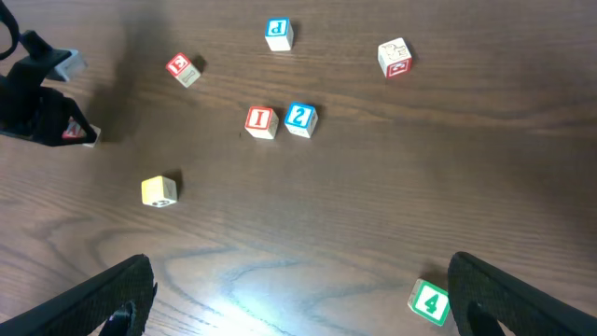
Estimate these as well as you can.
> Which way would a fan aimed from the cube located at 395,57 at the block located at 278,27 push the air, right or left as seen by the camera?
left
> From which side should air be blown at the cube located at 395,57 to move it away from the photo's middle, left or right?
left
